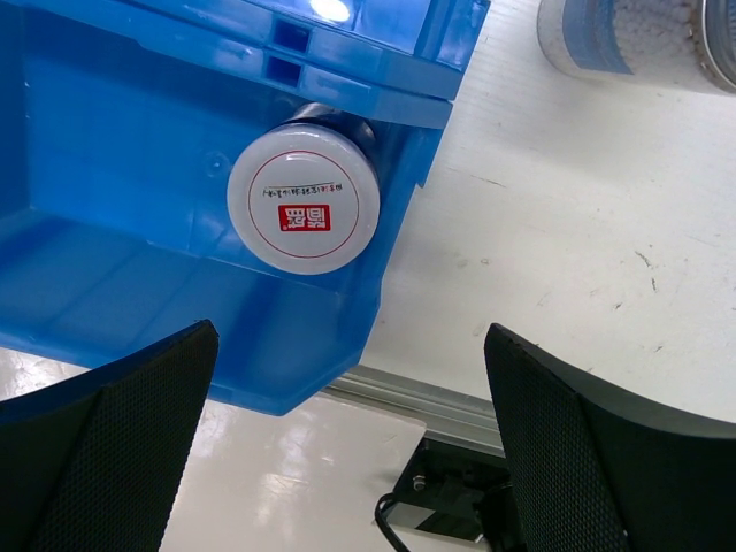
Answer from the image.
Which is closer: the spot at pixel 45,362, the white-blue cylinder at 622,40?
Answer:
the white-blue cylinder at 622,40
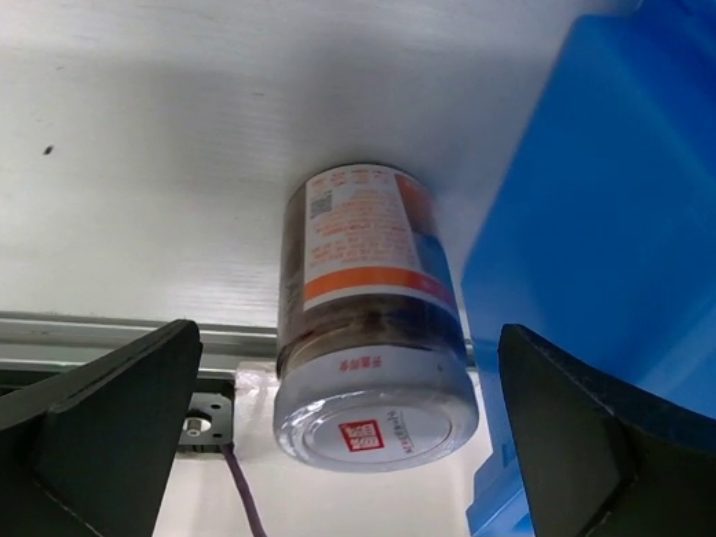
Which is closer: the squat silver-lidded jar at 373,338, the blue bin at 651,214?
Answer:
the blue bin
